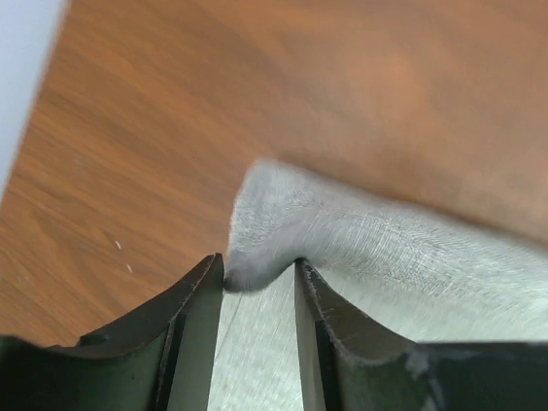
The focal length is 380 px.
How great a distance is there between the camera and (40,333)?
27.9cm

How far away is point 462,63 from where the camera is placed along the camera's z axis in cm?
17.1

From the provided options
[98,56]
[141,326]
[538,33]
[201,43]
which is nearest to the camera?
[141,326]

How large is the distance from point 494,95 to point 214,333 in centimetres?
15.7

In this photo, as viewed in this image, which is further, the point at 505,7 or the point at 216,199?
the point at 216,199

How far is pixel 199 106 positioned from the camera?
0.216 m

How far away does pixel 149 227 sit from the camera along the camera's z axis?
23.7 centimetres

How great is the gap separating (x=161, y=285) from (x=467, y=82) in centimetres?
20.4

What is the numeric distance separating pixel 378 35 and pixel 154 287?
7.62 inches

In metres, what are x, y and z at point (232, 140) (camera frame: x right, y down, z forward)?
(-0.023, -0.036, 0.212)

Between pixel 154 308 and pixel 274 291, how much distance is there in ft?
0.417

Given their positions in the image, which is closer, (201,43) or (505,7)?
(505,7)

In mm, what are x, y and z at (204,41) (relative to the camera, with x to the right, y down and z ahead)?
(-39, -92, 210)

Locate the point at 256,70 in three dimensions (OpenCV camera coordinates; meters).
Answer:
(-0.010, -0.073, 0.203)

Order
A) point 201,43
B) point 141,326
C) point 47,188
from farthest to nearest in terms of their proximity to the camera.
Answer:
point 47,188 → point 201,43 → point 141,326

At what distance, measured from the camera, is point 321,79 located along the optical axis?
7.57 inches

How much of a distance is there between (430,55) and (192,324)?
0.159m

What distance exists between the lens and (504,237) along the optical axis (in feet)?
0.570

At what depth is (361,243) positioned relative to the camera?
0.189 m

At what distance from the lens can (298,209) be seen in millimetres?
198

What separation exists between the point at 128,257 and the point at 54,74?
5.10 inches

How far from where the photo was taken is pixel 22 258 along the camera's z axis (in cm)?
27.6

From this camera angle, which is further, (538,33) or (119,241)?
(119,241)
